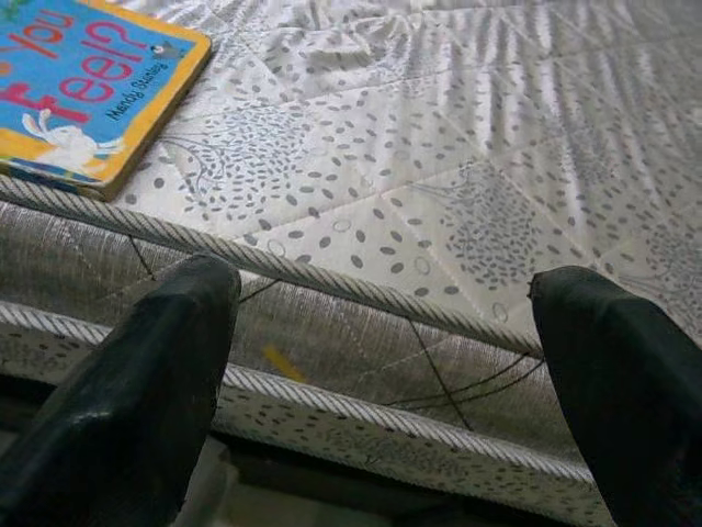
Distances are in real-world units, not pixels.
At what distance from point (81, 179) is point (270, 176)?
9.7 centimetres

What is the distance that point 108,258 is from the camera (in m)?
0.222

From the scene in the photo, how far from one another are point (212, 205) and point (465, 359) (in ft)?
0.519

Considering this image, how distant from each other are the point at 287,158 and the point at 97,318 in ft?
0.464

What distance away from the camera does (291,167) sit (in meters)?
0.273

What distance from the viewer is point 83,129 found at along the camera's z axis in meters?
0.246

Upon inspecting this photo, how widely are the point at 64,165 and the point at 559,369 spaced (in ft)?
0.802

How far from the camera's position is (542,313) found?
9.8 cm

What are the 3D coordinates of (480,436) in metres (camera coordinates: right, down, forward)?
(0.076, 0.105, 0.261)

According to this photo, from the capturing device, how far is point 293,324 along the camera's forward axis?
0.757ft

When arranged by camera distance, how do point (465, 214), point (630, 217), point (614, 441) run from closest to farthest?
1. point (614, 441)
2. point (465, 214)
3. point (630, 217)

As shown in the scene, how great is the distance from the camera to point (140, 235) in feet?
0.727

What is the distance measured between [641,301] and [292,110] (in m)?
0.274

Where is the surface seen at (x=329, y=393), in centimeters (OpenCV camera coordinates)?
(-1.2, 7.9, 25.8)

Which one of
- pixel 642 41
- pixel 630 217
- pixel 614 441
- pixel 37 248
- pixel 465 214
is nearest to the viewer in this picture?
pixel 614 441

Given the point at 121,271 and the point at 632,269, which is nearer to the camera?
the point at 121,271

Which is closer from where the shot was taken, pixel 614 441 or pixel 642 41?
pixel 614 441

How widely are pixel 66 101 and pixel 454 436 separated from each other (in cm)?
29.7

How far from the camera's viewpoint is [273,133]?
0.948ft

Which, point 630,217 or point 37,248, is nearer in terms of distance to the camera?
point 37,248

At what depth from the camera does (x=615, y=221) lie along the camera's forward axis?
0.318m

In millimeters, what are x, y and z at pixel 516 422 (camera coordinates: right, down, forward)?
(93, 93, 251)

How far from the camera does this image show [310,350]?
0.238 m
